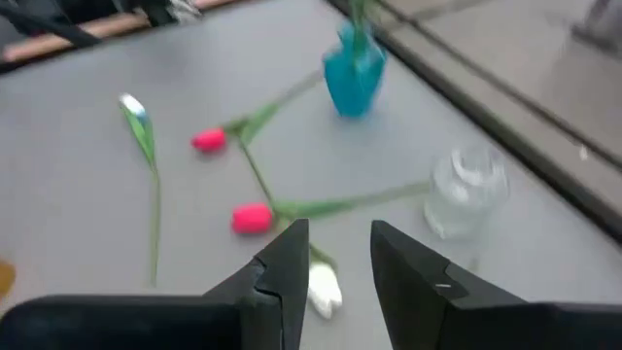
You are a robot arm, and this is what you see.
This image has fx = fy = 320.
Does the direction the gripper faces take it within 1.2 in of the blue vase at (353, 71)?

no

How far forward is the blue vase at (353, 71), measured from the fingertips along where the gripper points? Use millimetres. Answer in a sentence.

The remaining forward travel before the fingers are even with the blue vase at (353, 71) is 337 mm.

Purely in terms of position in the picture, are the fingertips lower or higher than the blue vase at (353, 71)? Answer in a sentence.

The fingertips are lower in the picture.

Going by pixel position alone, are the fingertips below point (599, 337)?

No.

